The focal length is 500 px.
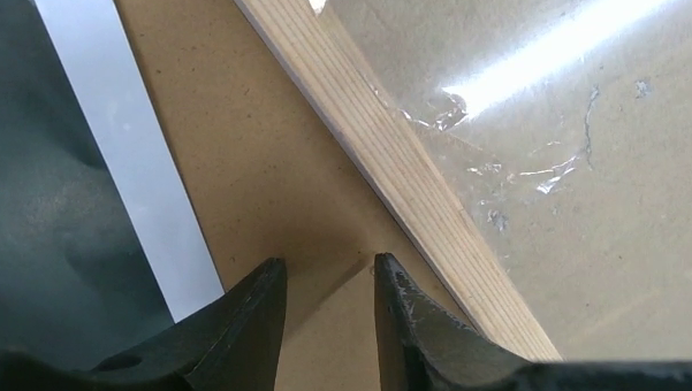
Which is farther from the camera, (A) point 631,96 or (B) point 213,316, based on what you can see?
(A) point 631,96

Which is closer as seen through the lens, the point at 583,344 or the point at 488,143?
the point at 488,143

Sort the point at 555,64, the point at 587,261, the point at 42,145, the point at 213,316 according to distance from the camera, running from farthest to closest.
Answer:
the point at 587,261, the point at 555,64, the point at 42,145, the point at 213,316

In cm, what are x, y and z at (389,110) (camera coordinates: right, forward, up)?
(1.2, 13.1, 2.3)

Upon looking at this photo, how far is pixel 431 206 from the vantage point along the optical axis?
0.143 meters

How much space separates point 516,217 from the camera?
0.174 meters

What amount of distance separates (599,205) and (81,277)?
0.174 m

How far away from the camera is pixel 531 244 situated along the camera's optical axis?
7.04 inches

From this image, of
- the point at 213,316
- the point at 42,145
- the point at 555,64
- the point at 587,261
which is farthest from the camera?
the point at 587,261

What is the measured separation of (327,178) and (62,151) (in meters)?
0.071

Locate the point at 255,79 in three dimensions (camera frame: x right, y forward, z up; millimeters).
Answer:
(-25, 136, 32)

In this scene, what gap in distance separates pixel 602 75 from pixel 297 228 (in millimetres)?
116

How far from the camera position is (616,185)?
0.182m

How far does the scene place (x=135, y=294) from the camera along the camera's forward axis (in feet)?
0.467

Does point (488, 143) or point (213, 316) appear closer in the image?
point (213, 316)

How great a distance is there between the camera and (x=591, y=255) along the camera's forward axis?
0.618ft

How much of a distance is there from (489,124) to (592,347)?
11.1cm

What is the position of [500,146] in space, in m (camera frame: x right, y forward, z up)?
(0.052, 0.164, 0.016)

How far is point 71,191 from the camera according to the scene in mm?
130

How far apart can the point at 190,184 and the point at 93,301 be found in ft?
0.140

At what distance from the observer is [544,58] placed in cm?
15.9

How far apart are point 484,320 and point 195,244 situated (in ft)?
0.312

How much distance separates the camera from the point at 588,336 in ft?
0.657
